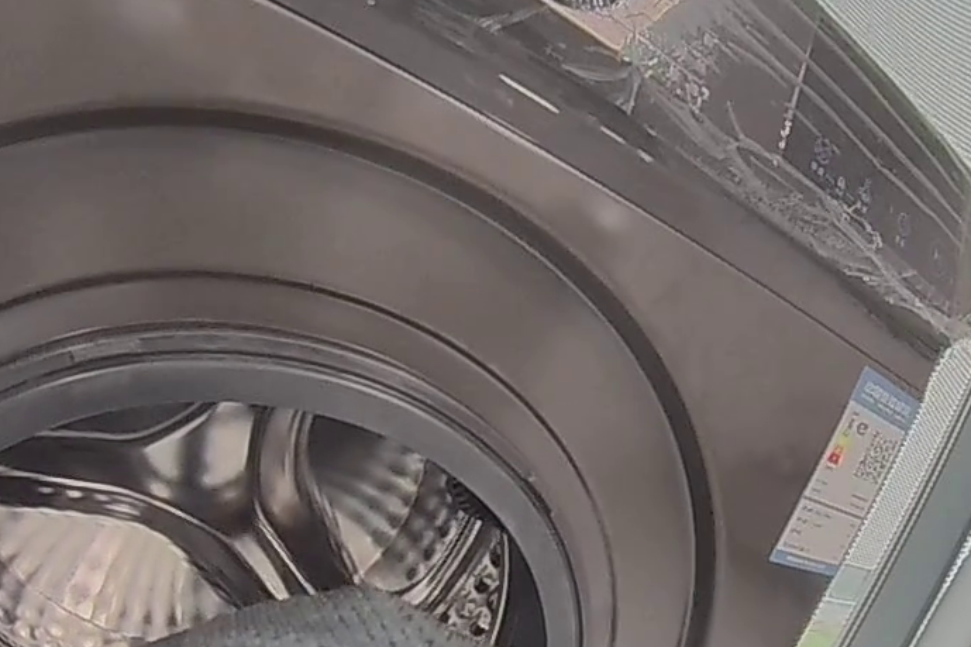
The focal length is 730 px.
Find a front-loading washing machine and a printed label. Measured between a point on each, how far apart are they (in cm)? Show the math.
Front-loading washing machine: at (169, 137), depth ≈ 19.3 cm
Printed label: at (864, 446), depth ≈ 37.8 cm
Gap across the image ≈ 29.6 cm
Depth gap = 37.8 - 19.3 = 18.5 cm
Straight-line distance = √(gap across the image² + depth gap²) = √(29.6² + 18.5²) = 34.9 cm
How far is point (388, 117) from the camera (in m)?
0.217
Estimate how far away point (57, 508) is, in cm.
45.5
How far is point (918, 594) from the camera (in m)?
1.889
